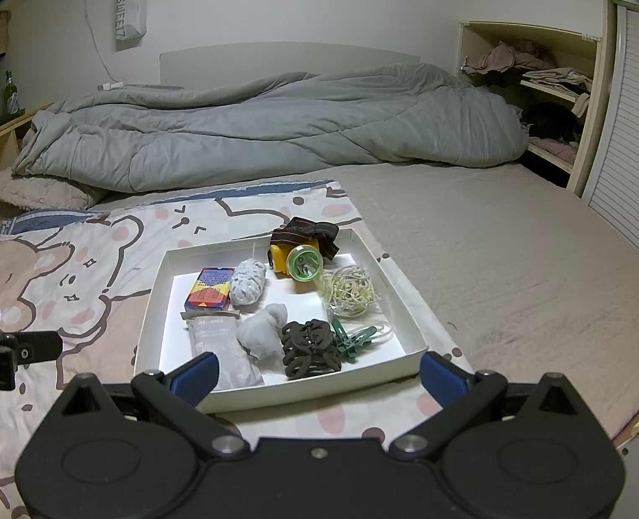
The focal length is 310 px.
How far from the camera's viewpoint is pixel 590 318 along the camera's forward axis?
40.4 cm

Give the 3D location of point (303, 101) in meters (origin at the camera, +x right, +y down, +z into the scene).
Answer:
(-0.052, -0.521, 0.935)

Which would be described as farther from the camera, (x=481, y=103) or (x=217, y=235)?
(x=481, y=103)

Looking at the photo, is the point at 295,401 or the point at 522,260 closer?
the point at 295,401

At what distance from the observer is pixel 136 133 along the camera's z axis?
783mm

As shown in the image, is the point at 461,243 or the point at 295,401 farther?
the point at 461,243

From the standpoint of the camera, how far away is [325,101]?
93.1 centimetres

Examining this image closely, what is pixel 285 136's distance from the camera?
83.2cm

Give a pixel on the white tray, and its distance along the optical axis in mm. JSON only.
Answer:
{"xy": [387, 292], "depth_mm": 411}

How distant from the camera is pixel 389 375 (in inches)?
12.39

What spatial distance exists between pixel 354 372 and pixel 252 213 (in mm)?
436

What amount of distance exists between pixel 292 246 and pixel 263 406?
23.4 cm

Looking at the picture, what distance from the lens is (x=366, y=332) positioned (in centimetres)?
35.8

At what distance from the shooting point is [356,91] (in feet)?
3.369

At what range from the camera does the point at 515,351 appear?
0.371m

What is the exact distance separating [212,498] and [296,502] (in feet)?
0.046

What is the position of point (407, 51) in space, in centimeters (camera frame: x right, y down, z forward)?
(40.7, -98.5, 119.1)

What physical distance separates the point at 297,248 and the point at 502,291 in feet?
1.161

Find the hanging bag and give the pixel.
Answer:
(131, 16)
